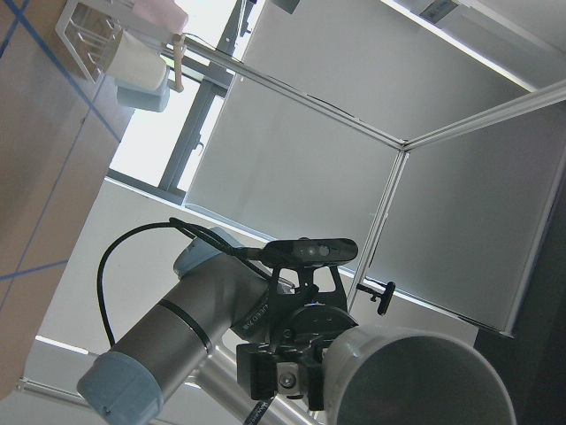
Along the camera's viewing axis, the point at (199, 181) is 2.53 meters out.
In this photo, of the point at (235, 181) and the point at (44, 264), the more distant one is the point at (235, 181).
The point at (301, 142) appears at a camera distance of 2.64 meters.
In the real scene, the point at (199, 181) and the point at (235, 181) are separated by 0.22 meters, point to point.
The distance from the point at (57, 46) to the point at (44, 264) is 0.61 meters.
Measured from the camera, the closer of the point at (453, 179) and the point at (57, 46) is the point at (57, 46).
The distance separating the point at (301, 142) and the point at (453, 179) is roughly 1.11 meters.
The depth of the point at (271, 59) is 2.67 meters.
